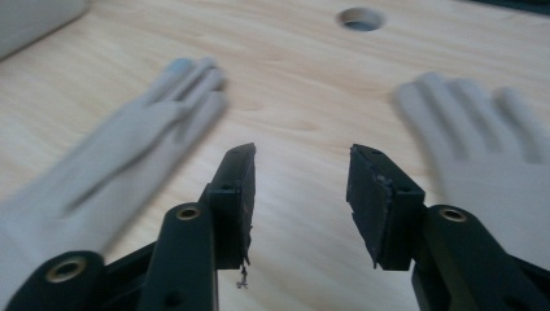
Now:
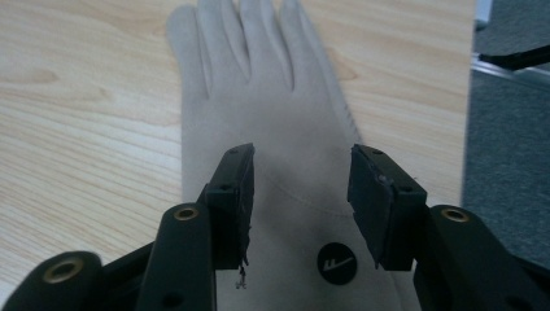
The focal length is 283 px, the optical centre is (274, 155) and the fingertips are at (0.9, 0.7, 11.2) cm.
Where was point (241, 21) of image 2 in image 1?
[470, 101]
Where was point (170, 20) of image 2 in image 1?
[399, 92]
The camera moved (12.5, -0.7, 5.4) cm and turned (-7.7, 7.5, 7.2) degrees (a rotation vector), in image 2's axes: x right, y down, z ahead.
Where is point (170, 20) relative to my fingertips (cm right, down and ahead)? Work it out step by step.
In image 1: (399, 92)
Lens distortion: small
Corrected for the turn = (399, 92) rotated by (7.7, -7.5, -7.2) degrees = (350, 42)
Parallax in x = 350 − 170 = 180 px
Pixels from centre = 350 − 274 = 76 px
Depth = (focal length × move right − pixels from centre × move ahead) / parallax = (283 × 12.5 − 76 × 5.4) / 180 = (3537.5 − 410.4) / 180 = 3127.1 / 180 = 17.4 cm
Right of the camera = (x − centre x) × depth / focal length = (170 − 274) × 17.4 / 283 = -6.4 cm
Down from the camera = (y − centre y) × depth / focal length = (20 − 155) × 17.4 / 283 = -8.3 cm
From the fingertips = (right, down, depth) − fingertips = (-6.4, -8.3, 17.4) − (0.9, 0.7, 11.2) = (-7.3, -9.0, 6.2) cm
If I closed now, would that point be between the fingertips? no
